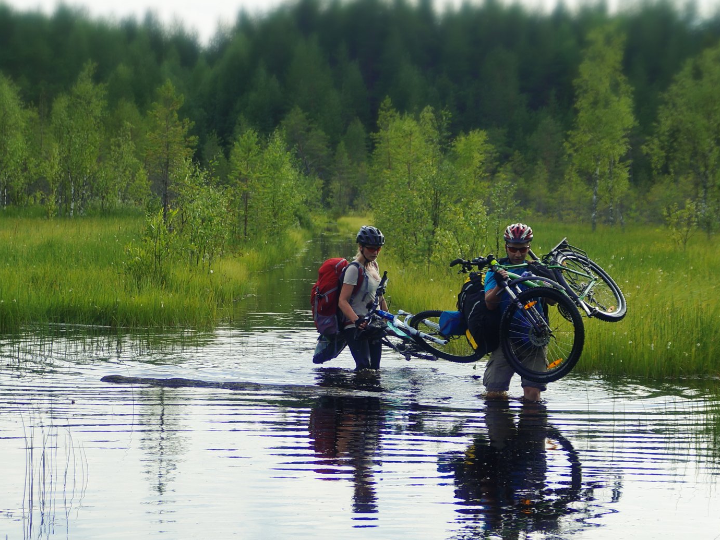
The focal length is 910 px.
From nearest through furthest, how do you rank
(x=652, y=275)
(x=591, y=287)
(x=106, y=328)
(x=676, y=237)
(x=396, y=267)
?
(x=591, y=287) → (x=106, y=328) → (x=652, y=275) → (x=396, y=267) → (x=676, y=237)

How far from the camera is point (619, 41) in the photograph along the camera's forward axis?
61.6m

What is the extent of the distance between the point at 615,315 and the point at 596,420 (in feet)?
3.41

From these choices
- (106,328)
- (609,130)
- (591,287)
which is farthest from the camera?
(609,130)

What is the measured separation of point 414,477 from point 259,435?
1.84 metres

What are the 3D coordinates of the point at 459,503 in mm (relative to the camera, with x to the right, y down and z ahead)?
(641, 1503, 5857)

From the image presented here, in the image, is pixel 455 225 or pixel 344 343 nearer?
pixel 344 343

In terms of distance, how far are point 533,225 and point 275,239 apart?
2654 cm

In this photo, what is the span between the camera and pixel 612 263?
2405 centimetres

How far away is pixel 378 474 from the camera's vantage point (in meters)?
6.58

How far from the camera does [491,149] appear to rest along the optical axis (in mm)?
74501

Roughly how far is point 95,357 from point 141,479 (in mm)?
6061

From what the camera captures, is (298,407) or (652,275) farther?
(652,275)

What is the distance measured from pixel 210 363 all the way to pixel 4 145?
1767 inches

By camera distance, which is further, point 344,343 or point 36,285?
point 36,285

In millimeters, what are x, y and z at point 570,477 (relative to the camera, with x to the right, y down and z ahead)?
(1521, 1501, 6570)

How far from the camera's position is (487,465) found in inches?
271

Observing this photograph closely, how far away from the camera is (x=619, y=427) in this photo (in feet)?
27.7

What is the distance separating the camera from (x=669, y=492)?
6.22 meters

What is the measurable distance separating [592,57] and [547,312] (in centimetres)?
5725

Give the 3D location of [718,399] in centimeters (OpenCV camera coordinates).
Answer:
(372, 134, 937)

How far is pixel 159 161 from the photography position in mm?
72120

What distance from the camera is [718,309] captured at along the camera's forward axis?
42.5ft
